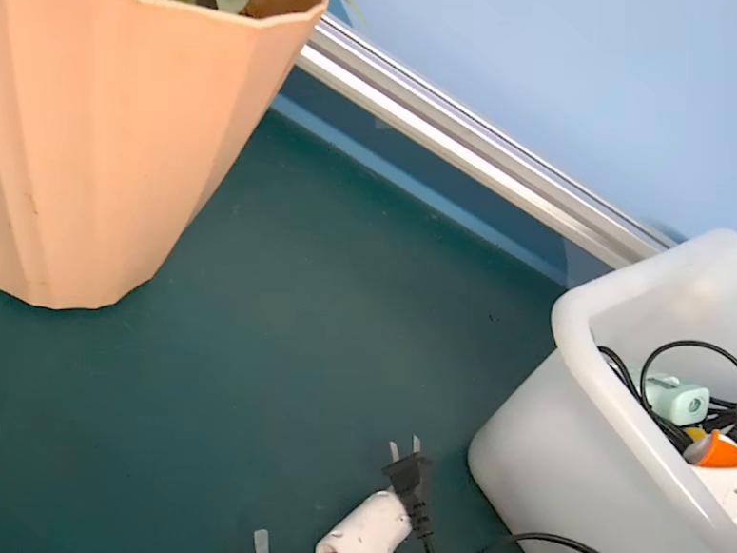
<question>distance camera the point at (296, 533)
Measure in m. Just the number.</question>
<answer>0.324</answer>
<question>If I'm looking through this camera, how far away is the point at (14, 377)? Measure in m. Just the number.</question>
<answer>0.287</answer>
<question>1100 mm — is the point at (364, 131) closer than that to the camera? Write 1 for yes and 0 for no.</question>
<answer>1</answer>
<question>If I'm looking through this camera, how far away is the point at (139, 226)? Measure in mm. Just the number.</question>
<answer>295</answer>
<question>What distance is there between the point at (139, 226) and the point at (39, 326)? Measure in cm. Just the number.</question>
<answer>8.0</answer>
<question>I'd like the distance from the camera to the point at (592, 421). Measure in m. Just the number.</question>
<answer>0.360</answer>
